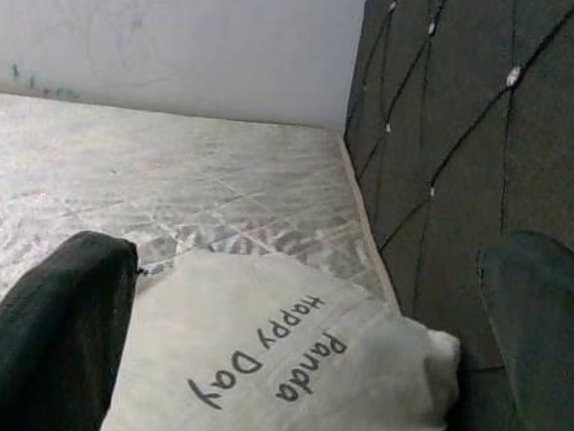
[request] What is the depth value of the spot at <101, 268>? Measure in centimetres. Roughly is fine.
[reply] 8 cm
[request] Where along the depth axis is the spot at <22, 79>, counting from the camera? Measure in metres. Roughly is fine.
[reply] 1.27 m
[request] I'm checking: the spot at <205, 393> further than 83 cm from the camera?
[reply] nope
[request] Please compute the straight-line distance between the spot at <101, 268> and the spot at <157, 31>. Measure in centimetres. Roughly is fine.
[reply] 124 cm
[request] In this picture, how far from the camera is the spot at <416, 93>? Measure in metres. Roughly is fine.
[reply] 0.73 m
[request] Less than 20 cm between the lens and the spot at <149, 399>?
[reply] nope
